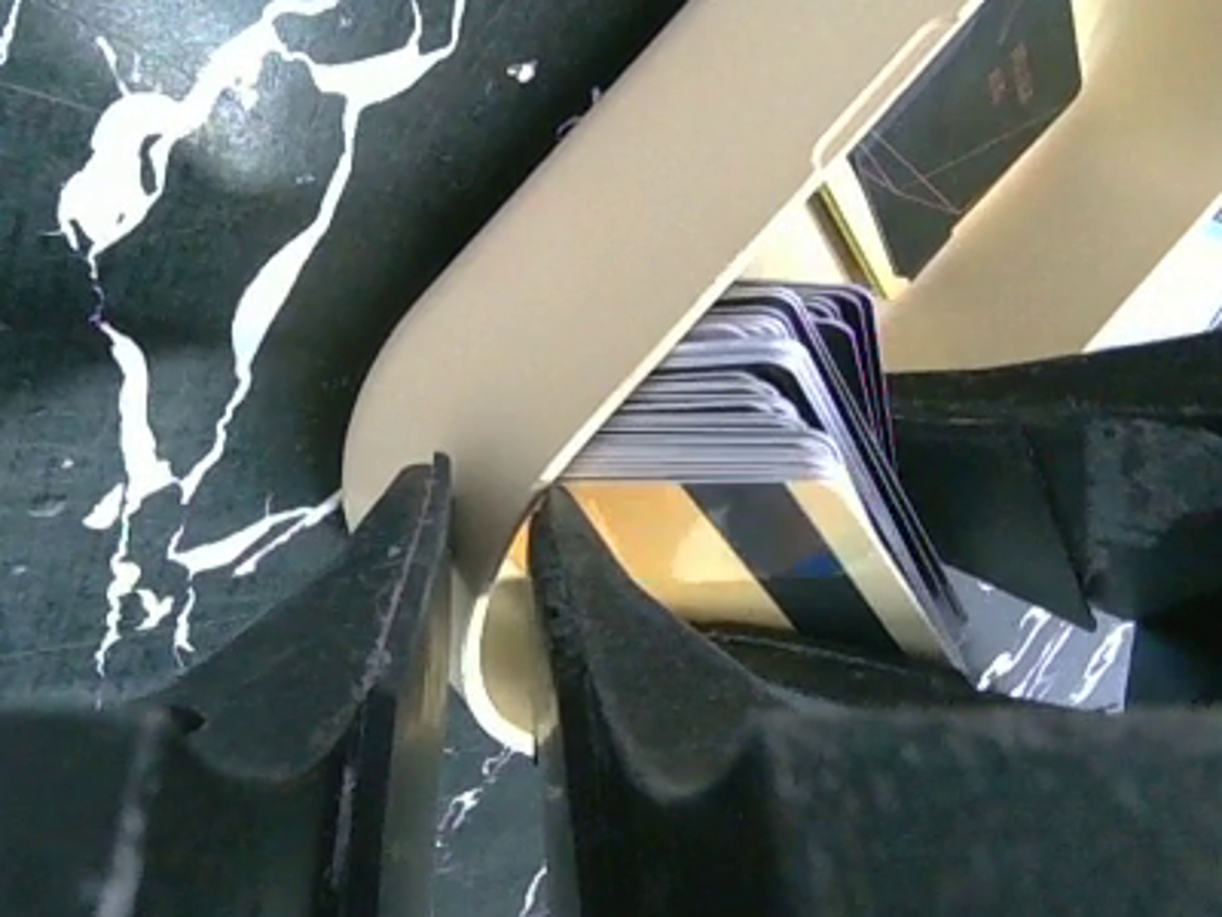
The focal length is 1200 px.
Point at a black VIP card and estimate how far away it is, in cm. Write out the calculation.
Pixel: (1003, 81)
Endpoints: (877, 221), (1072, 1)
Apparent span = √((1072 − 877)² + (221 − 1)²) = 294 px
Real span ≈ 5.3 cm
Distance from the camera = focal length × real span ÷ apparent span = 1200 × 5.3 ÷ 294 = 21.6 cm
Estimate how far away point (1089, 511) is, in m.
0.16
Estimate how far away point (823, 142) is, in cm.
14.1
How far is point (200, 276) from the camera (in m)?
0.15
